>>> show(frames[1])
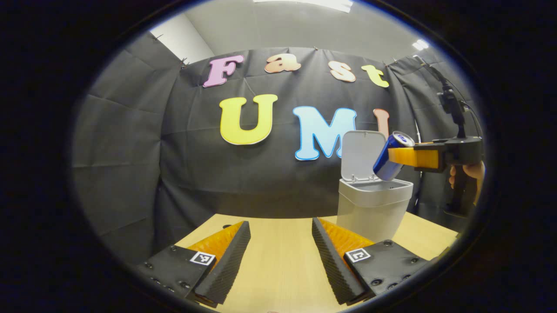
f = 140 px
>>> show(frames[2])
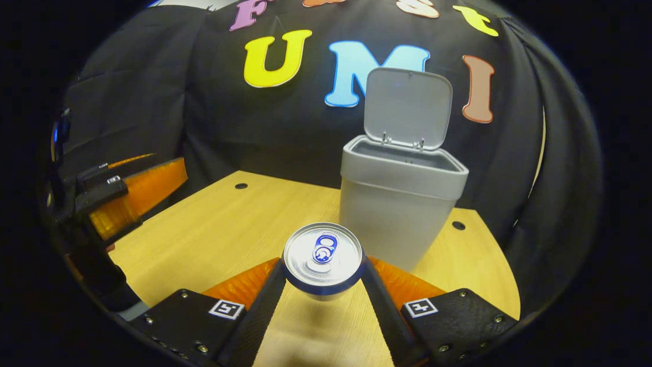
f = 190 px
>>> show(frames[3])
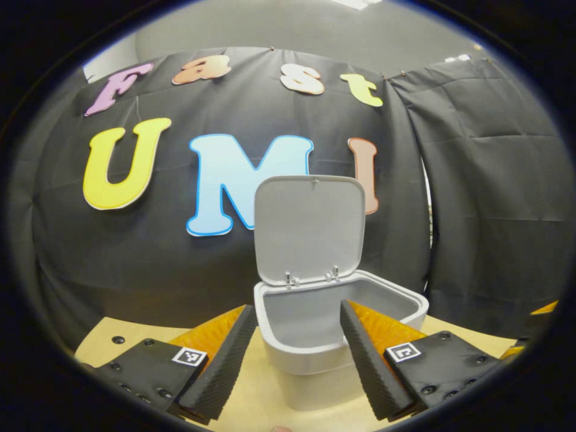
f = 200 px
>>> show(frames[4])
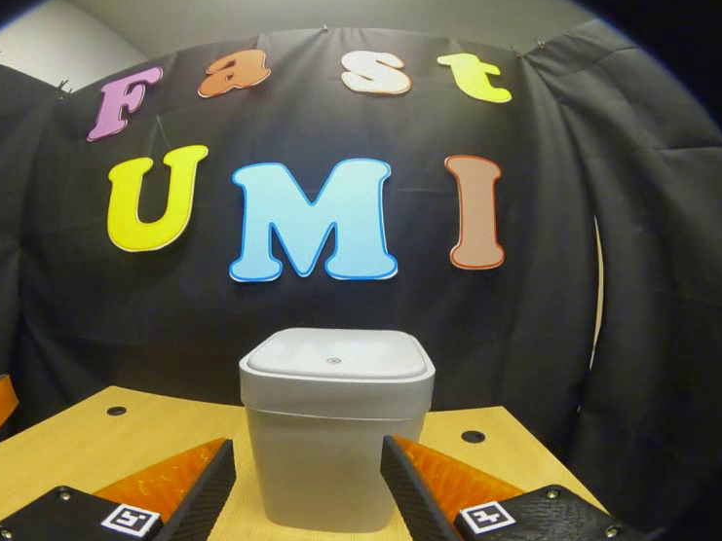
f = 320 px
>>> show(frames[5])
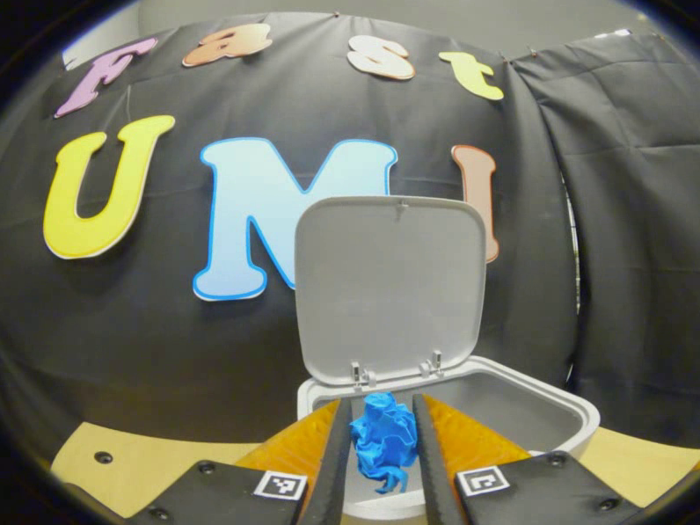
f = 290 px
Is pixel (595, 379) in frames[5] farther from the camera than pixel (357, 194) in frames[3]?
Yes.
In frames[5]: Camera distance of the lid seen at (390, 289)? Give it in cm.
28.3 centimetres.
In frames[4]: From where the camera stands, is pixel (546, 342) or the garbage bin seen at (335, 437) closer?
The garbage bin seen at (335, 437).
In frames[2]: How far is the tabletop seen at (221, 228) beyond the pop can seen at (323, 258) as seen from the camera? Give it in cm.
31.6 centimetres.
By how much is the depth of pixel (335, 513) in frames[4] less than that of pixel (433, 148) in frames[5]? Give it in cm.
40.4 centimetres.
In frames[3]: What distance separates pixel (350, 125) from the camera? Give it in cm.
74.8 centimetres.
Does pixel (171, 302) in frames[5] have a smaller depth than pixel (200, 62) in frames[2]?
Yes.
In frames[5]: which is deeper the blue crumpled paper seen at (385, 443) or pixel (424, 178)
Pixel (424, 178).
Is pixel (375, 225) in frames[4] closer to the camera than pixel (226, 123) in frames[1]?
Yes.
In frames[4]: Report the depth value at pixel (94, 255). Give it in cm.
60.4 centimetres.
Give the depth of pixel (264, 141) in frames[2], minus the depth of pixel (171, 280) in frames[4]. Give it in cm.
10.2 centimetres.
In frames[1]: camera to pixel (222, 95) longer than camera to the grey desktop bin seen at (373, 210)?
Yes.
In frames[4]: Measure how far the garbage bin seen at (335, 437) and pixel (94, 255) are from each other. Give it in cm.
81.5 centimetres.
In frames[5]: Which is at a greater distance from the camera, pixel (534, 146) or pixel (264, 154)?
Pixel (534, 146).
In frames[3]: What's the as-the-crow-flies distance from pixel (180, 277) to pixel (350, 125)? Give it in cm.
94.2 centimetres.
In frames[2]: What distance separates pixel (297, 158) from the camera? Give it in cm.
73.0 centimetres.
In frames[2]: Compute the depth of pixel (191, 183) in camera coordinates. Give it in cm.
81.5 centimetres.
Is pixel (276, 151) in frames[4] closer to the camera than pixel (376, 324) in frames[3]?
No.
